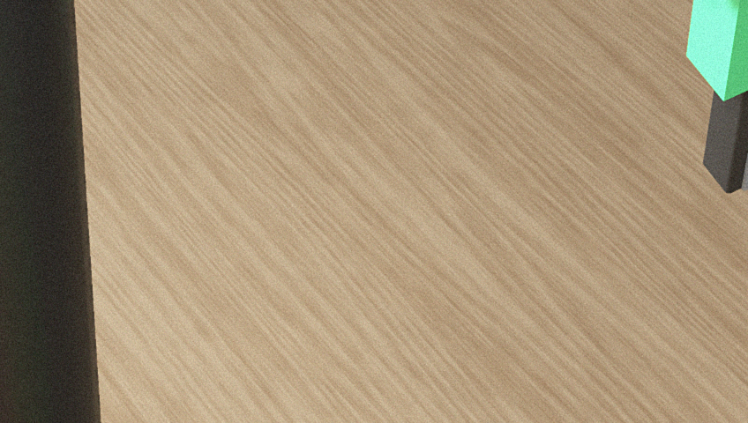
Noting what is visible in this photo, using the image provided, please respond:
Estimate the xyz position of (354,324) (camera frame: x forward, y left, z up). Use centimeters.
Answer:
(206.4, 2.0, -11.3)

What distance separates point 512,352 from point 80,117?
5.282 feet

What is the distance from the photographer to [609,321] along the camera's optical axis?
2.072 metres

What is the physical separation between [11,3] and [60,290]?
0.080 meters

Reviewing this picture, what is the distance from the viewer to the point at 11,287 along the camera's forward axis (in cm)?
45.2

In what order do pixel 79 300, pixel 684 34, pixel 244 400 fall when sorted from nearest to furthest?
1. pixel 79 300
2. pixel 244 400
3. pixel 684 34

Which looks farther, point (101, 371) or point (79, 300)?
point (101, 371)

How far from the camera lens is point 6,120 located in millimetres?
422

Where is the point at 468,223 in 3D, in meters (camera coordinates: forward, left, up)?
(2.177, -0.100, -0.013)

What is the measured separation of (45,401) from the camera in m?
0.478

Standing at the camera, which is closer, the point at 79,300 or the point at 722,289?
the point at 79,300

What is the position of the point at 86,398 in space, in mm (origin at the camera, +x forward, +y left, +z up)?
(492, 68, -45)

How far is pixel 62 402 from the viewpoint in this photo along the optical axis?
48.2cm

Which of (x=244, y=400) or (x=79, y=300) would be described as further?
(x=244, y=400)

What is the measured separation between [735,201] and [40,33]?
6.070 ft

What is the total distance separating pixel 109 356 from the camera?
2.027m

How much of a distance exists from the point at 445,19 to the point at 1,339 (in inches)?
78.81

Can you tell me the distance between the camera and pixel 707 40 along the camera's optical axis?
0.686 metres

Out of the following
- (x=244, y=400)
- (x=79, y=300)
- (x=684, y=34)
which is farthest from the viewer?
(x=684, y=34)

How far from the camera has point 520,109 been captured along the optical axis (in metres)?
2.318

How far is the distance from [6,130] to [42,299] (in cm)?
5.0

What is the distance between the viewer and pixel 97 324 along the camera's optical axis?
2.059m

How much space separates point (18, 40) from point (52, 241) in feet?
0.183
